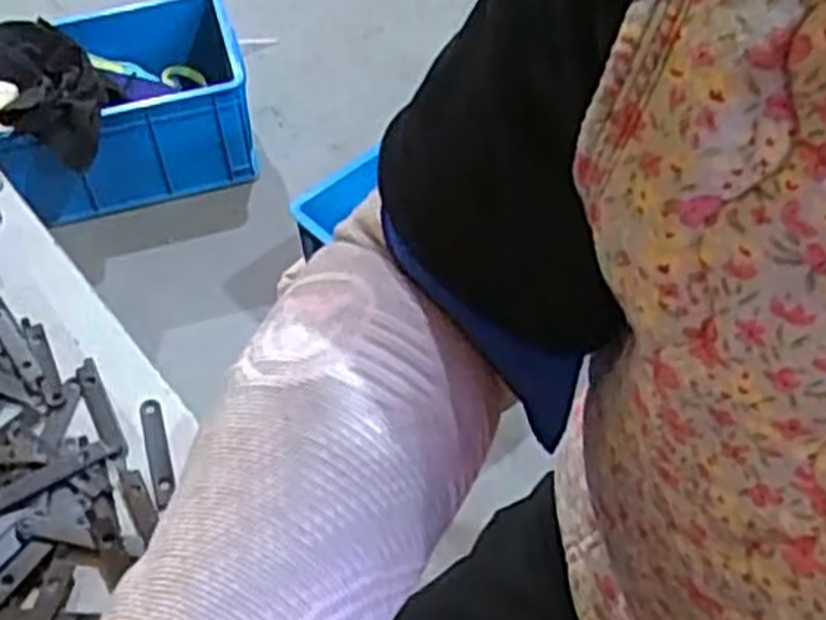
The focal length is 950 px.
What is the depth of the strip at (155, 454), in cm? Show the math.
Edges: (147, 399), (166, 506)
Actual size ~ 4.3 cm
Apparent size = sqrt((166 - 147)**2 + (506 - 399)**2) = 109 px
Depth = focal length * actual size / apparent size = 950 * 4.3 / 109 = 37.5 cm
